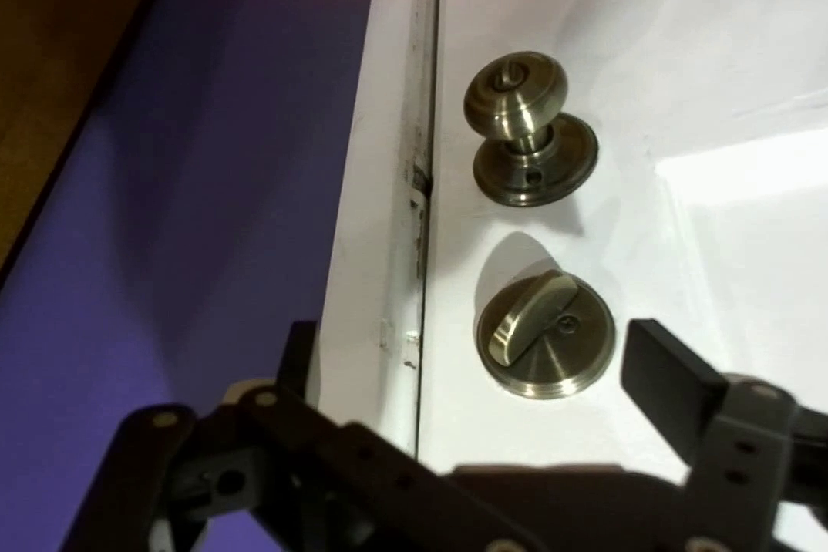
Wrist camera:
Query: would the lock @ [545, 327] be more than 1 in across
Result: Yes
